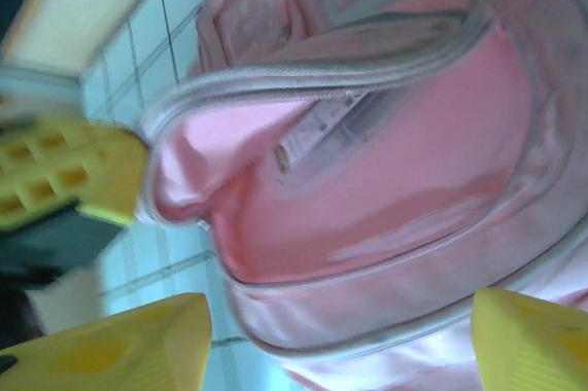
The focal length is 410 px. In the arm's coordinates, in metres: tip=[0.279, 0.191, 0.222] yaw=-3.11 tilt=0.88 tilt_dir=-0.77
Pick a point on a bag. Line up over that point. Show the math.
Bag: pixel (415, 121)
Where the gripper would land: (499, 262)
Offset right in the picture ~ -0.038 m
Offset up in the picture ~ 0.068 m
Picture right, in the arm's axes = (cos(yaw), sin(yaw)) = (cos(-3.11), sin(-3.11)) = (-1.000, -0.032)
Picture up, in the arm's axes = (-sin(yaw), cos(yaw)) = (0.032, -1.000)
Move = offset right * picture right + offset up * picture up = -0.038 * (-1.000, -0.032) + 0.068 * (0.032, -1.000) = (0.040, -0.067) m
New position = tip + move = (0.279, 0.191) + (0.040, -0.067) = (0.319, 0.124) m
Length of the move = sqrt(0.040**2 + (-0.067)**2) = 0.078 m
Lined up to begin with (within 0.02 m)? 0.078 >= 0.02, so no
